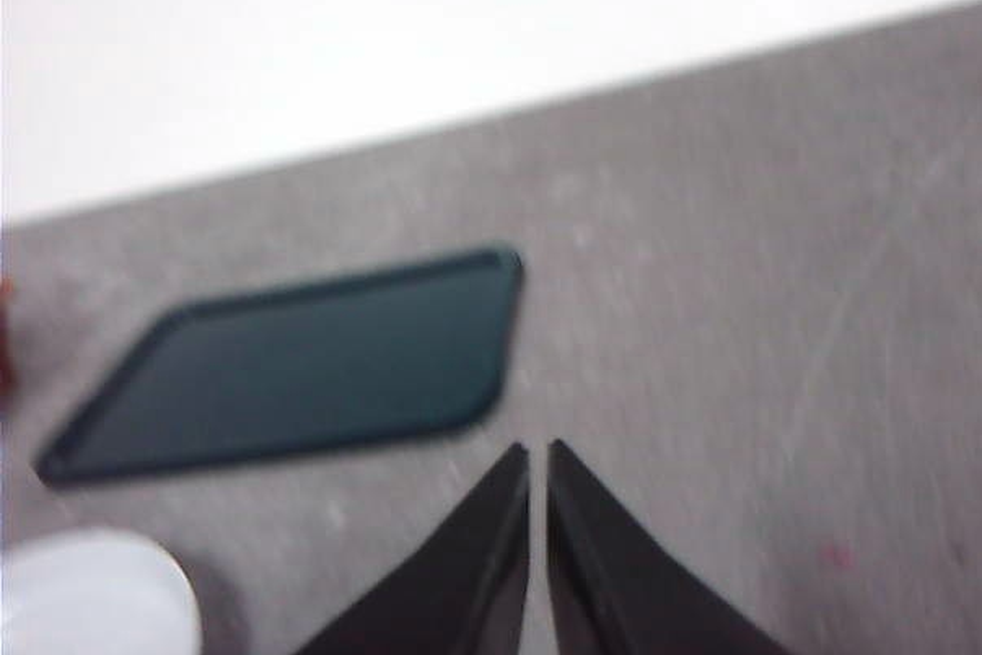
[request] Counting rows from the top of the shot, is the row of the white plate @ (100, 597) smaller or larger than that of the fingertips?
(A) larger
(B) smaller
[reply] (A)
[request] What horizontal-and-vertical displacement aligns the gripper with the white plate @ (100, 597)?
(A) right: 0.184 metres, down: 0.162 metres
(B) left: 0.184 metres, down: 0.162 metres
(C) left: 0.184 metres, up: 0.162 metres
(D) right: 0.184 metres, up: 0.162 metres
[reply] (B)
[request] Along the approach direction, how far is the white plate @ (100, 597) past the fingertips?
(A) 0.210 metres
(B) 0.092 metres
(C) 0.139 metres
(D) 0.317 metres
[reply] (C)
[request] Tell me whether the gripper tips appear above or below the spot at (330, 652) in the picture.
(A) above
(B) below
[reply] (A)
